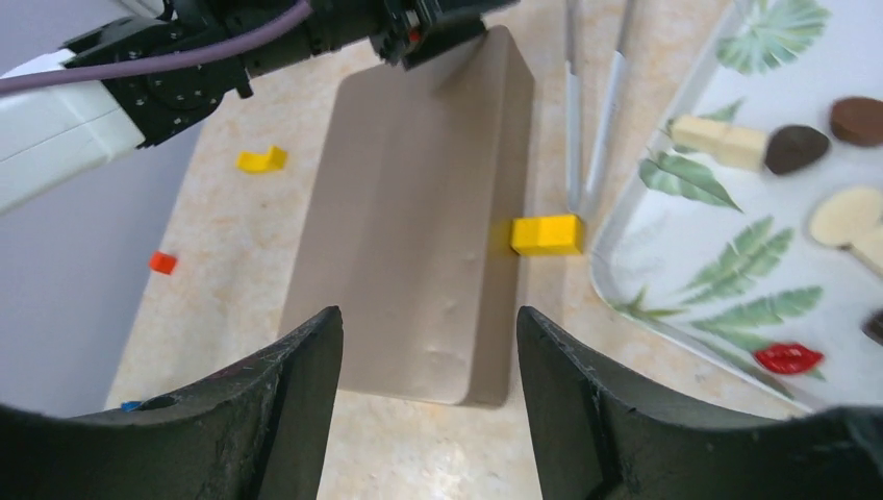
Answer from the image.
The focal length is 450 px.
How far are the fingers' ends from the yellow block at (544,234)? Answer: About 22.1 cm.
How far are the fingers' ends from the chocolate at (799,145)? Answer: About 27.5 cm.
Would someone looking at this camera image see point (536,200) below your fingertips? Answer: No.
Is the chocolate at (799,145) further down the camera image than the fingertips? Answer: No.
